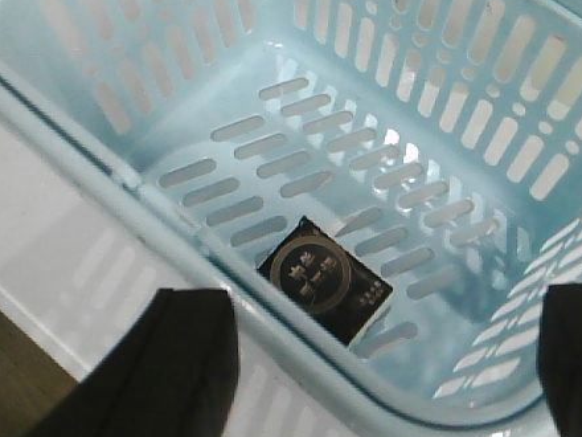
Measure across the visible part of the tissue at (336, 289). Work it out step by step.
Physical span ≈ 6.9 cm
Opposite edges: (283, 243), (372, 320)
Span in pixels = sqrt((372 - 283)^2 + (320 - 243)^2) = 118 px
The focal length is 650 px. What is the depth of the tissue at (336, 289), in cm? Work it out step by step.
Distance from the camera = focal length * physical span / span in pixels = 650 * 6.9 / 118 = 38.0 cm
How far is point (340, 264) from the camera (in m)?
0.388
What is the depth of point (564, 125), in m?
0.371
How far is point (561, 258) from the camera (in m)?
0.340
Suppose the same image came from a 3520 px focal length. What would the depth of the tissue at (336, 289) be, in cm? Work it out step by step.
Distance from the camera = focal length * physical span / span in pixels = 3520 * 6.9 / 118 = 205.8 cm
